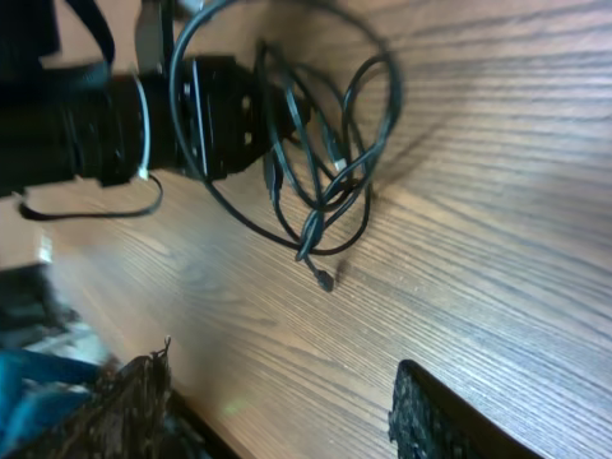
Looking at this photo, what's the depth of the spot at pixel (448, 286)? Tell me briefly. Looking through the camera, the spot at pixel (448, 286) is about 278 millimeters away.
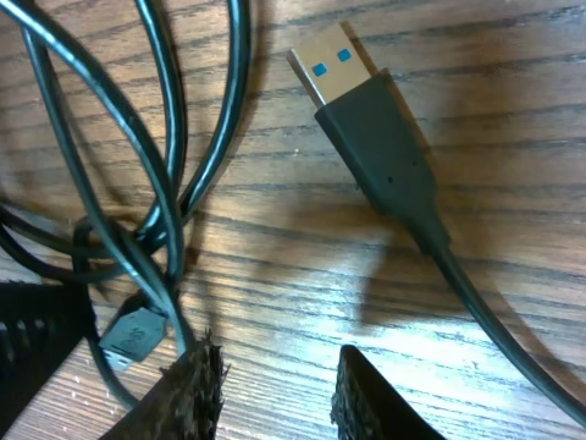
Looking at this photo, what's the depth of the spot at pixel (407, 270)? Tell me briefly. Looking through the camera, the spot at pixel (407, 270) is about 97 millimeters away.
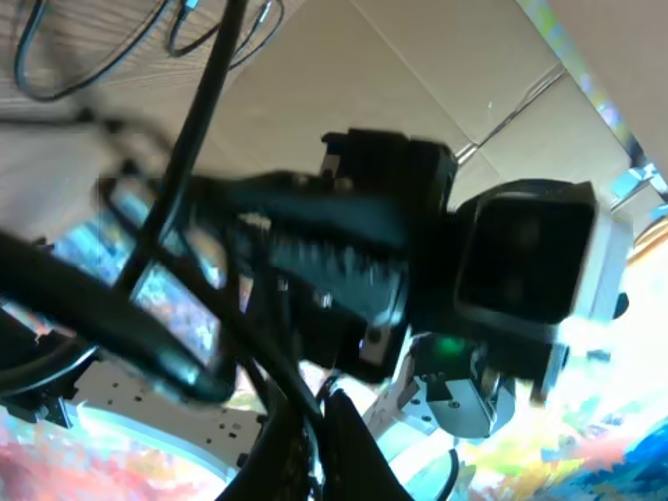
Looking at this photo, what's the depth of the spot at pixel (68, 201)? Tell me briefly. Looking through the camera, the spot at pixel (68, 201) is about 527 millimeters away.
